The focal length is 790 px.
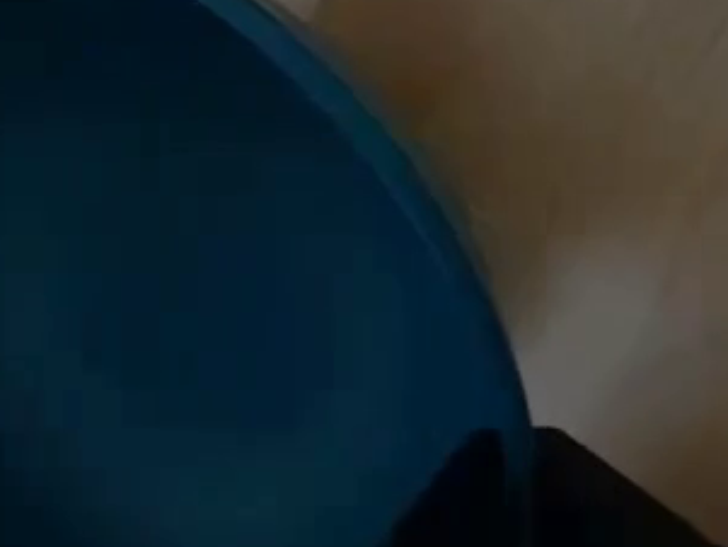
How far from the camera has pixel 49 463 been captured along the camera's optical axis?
0.517ft

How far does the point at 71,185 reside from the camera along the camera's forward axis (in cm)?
14.1

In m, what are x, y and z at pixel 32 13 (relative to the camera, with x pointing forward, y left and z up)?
(0.123, 0.048, 0.038)

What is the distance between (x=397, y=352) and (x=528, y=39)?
0.065 m

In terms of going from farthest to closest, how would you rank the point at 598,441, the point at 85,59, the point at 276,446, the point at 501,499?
the point at 598,441 → the point at 276,446 → the point at 85,59 → the point at 501,499

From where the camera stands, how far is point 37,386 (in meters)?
0.157

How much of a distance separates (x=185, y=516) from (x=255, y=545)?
15 mm

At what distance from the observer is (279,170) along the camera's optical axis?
129 mm

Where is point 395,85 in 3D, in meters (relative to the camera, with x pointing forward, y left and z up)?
(0.159, -0.007, 0.037)

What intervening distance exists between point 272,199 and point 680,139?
0.078 m

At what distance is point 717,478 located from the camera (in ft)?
0.546

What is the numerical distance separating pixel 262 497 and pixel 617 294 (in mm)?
83

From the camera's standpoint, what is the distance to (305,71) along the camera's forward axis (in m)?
0.084

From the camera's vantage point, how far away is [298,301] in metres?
0.139

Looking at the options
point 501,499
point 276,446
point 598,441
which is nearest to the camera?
point 501,499

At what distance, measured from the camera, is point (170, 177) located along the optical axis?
0.447 ft

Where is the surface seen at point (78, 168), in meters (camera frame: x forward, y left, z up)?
(0.140, 0.048, 0.018)

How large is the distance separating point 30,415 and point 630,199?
0.125m

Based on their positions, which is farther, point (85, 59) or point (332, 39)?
point (332, 39)

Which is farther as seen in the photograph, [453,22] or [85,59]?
[453,22]

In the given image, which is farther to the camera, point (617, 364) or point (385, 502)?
point (617, 364)

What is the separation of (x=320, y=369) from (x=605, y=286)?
0.206 ft

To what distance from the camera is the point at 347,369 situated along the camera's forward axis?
0.138 meters
